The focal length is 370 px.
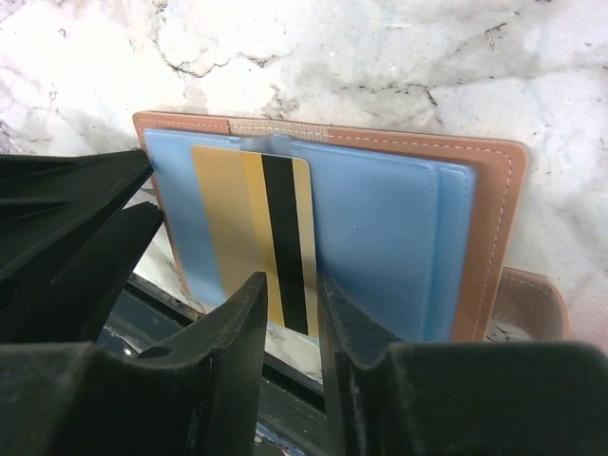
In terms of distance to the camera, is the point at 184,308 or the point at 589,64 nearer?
the point at 589,64

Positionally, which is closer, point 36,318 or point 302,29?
point 302,29

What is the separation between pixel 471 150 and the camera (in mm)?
103

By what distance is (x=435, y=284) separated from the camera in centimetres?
12.1

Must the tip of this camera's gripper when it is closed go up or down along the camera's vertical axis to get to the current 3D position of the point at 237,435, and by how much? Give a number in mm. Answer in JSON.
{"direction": "down", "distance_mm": 24}

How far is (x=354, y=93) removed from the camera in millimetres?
117

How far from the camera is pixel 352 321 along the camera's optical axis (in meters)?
0.092

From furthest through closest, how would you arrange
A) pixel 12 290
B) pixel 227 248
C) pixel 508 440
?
1. pixel 227 248
2. pixel 12 290
3. pixel 508 440

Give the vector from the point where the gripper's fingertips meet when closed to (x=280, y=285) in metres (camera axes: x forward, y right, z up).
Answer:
(0.014, -0.005, -0.004)

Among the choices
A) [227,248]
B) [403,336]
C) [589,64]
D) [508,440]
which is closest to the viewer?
[508,440]

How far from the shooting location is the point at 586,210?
0.325 feet

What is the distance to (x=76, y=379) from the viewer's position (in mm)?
32

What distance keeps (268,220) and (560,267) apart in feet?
0.326

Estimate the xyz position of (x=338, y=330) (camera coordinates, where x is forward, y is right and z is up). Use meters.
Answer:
(0.086, 0.007, -0.023)

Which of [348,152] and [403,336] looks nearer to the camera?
[348,152]

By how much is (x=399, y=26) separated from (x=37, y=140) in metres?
0.247

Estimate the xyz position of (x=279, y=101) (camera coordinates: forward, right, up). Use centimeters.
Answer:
(13.3, -1.0, 4.6)

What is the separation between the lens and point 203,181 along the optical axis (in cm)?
15.5

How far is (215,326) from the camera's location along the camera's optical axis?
0.089m

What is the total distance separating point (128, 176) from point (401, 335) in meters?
0.126

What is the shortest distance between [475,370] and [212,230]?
14.9 centimetres

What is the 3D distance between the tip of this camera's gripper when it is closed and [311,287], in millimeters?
10

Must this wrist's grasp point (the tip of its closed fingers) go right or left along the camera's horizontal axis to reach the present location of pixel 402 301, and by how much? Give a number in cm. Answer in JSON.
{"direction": "right", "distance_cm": 4.0}

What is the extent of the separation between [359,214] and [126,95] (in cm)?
12.8

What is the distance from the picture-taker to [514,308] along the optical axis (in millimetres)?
121

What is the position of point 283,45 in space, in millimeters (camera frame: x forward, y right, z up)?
(122, -8, 61)
